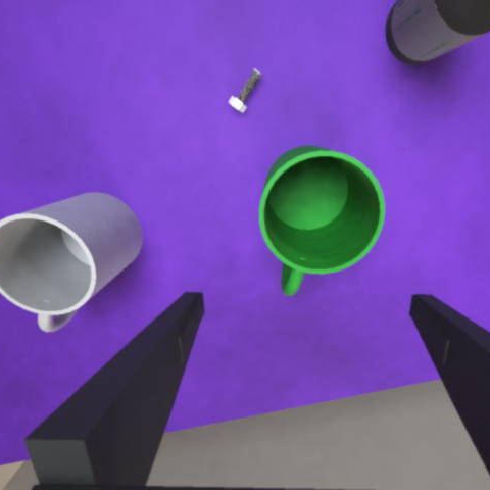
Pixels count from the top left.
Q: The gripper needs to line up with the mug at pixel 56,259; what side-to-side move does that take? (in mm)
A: left by 212 millimeters
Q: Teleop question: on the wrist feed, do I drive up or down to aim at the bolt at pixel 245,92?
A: up
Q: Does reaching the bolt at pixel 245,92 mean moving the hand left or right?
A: left
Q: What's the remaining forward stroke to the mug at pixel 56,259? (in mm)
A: approx. 136 millimeters
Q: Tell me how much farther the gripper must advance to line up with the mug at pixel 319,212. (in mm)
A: approx. 163 millimeters
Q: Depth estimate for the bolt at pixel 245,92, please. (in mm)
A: approx. 259 millimeters
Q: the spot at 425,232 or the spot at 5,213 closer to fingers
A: the spot at 425,232
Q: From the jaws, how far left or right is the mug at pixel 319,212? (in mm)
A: right by 21 millimeters
